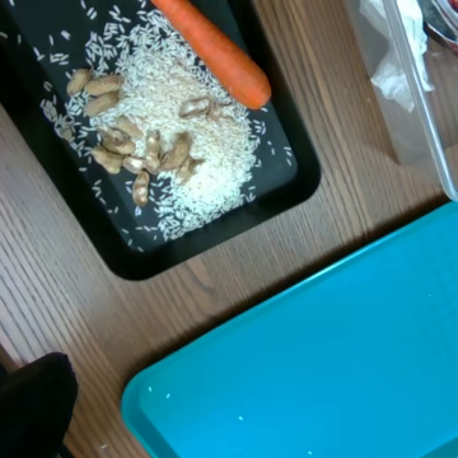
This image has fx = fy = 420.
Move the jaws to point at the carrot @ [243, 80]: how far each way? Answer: Left by 2 cm, up by 4 cm.
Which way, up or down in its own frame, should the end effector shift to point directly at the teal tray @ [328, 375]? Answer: Down.
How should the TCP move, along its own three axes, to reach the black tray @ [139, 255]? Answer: Left by 12 cm, down by 11 cm, forward by 24 cm.
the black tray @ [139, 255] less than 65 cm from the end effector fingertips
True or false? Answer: True.
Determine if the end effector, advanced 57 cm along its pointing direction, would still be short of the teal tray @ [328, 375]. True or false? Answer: False.
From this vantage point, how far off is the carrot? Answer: ~31 cm.
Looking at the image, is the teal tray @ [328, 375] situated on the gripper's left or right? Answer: Right.
